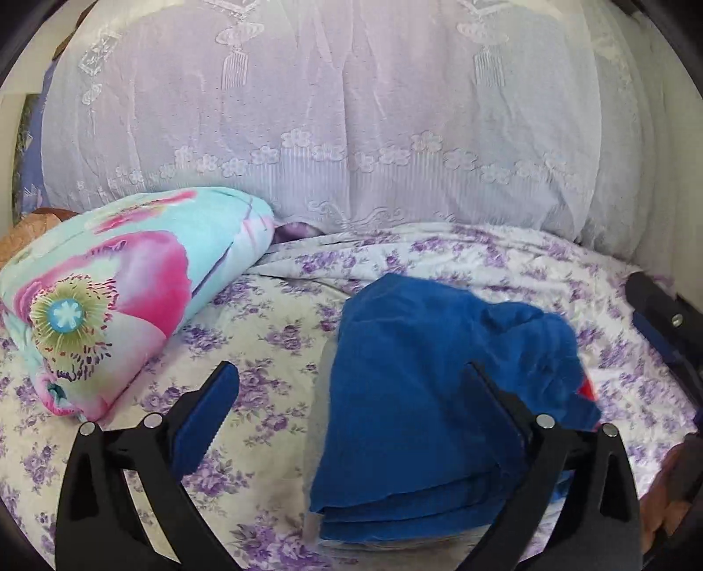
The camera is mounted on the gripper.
**Question:** How far back from the lens is the blue pants at (431, 387)?
**Answer:** 0.132 metres.

**Question:** How far back from the lens is the purple-flowered bedsheet at (273, 316)?
**Answer:** 0.337 metres.

**Question:** How far back from the lens is point (354, 369)?
**Answer:** 0.146 metres.

**Question:** How far back from the lens is point (315, 57)?
**Answer:** 0.336 metres.

**Question:** How far back from the lens is point (533, 320)?
**Answer:** 0.158 metres.

